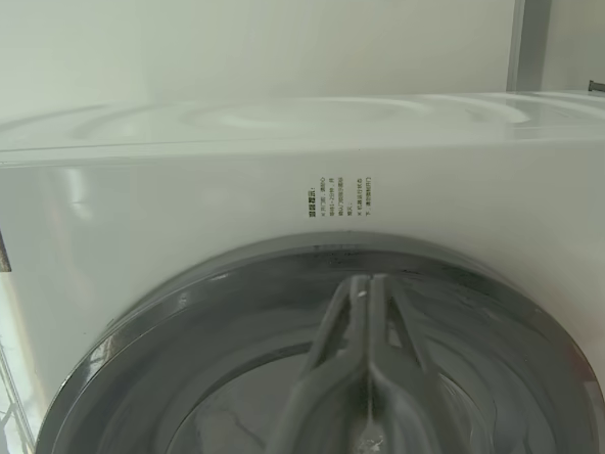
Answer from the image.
point [154, 133] distance from lens = 44.7cm
point [574, 368] depth from viewpoint = 38.7cm
point [151, 173] depth estimate = 38.0cm
